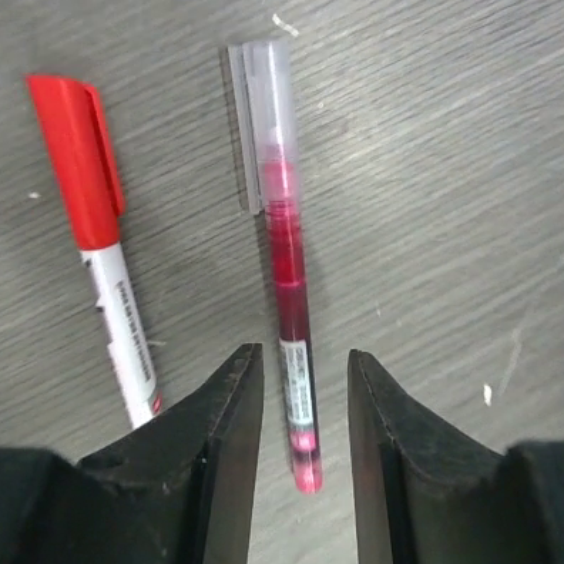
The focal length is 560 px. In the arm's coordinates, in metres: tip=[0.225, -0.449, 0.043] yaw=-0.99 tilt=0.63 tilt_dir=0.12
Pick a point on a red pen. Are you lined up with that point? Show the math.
Red pen: pixel (261, 74)
Spot straight below the gripper: (284, 332)
Offset right in the image ≈ -0.005 m
Offset up in the image ≈ 0.071 m
Image right, in the arm's axes = (cos(yaw), sin(yaw)) = (cos(-0.99), sin(-0.99)) = (0.549, -0.836)
Image up, in the arm's axes = (-sin(yaw), cos(yaw)) = (0.836, 0.549)
Move = offset right * image right + offset up * image up = -0.005 * (0.549, -0.836) + 0.071 * (0.836, 0.549) = (0.057, 0.043) m
New position = tip + move = (0.225, -0.449) + (0.057, 0.043) = (0.282, -0.406) m
Length of the move = sqrt(0.057^2 + 0.043^2) = 0.071 m
Lined up (within 0.02 m)? 0.071 >= 0.02, so no
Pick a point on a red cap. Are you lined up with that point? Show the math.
Red cap: pixel (69, 106)
Spot straight below the gripper: (284, 332)
Offset right in the image ≈ -0.051 m
Offset up in the image ≈ 0.064 m
Image right, in the arm's axes = (cos(yaw), sin(yaw)) = (cos(-0.99), sin(-0.99)) = (0.549, -0.836)
Image up, in the arm's axes = (-sin(yaw), cos(yaw)) = (0.836, 0.549)
Move = offset right * image right + offset up * image up = -0.051 * (0.549, -0.836) + 0.064 * (0.836, 0.549) = (0.026, 0.078) m
New position = tip + move = (0.225, -0.449) + (0.026, 0.078) = (0.251, -0.371) m
Length of the move = sqrt(0.026^2 + 0.078^2) = 0.082 m
Lined up (within 0.02 m)? 0.082 >= 0.02, so no
